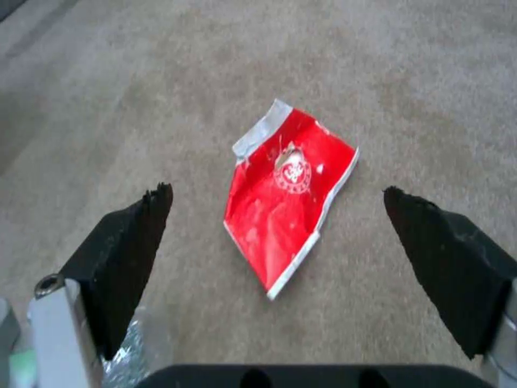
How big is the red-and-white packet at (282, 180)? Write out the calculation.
Real span: about 14.5 cm
Edges: (237, 246), (322, 125)
Span in pixels = sqrt((322 - 237)^2 + (246 - 125)^2) = 148 px
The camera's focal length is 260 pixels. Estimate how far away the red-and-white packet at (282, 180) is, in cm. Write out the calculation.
Distance from the camera = focal length * real span / span in pixels = 260 * 14.5 / 148 = 25.5 cm
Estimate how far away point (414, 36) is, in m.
0.409
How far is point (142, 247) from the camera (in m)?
0.096
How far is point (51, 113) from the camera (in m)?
0.442
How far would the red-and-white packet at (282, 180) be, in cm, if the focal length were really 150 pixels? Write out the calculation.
Distance from the camera = focal length * real span / span in pixels = 150 * 14.5 / 148 = 14.7 cm
